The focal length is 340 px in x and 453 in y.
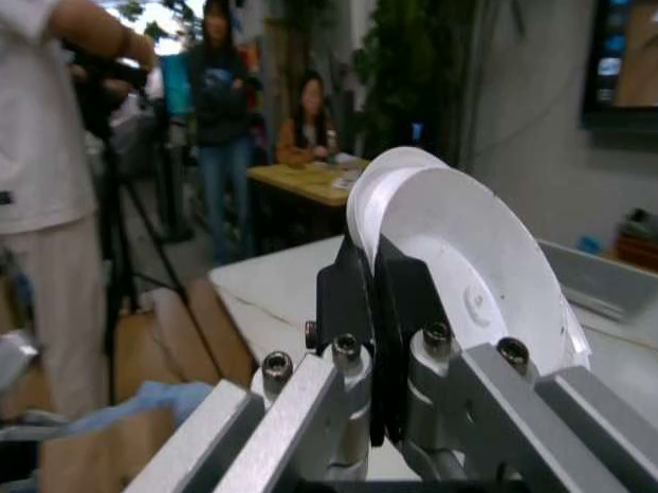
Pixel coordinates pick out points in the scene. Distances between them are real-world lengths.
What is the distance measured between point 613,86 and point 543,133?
45.3cm

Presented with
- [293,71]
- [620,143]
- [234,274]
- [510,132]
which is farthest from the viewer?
[293,71]

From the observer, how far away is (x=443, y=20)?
8.486ft

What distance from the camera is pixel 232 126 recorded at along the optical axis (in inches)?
96.40

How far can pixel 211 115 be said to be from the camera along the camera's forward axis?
237.3 centimetres

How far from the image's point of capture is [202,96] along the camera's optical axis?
2.342 meters

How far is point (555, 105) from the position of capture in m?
2.283

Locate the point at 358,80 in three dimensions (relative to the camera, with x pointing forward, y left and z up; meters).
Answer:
(3.253, -0.279, 1.174)

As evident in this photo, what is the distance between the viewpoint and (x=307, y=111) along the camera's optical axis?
93.99 inches

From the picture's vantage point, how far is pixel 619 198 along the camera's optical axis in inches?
80.91

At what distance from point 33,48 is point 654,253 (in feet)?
8.515

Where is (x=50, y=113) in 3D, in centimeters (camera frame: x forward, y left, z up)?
(92.7, 75.9, 27.1)

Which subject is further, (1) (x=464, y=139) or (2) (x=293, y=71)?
(2) (x=293, y=71)

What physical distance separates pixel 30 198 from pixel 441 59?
8.432 ft

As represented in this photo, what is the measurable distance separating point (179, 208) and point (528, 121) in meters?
3.478

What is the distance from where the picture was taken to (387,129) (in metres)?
2.860

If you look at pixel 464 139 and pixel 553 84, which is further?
pixel 464 139
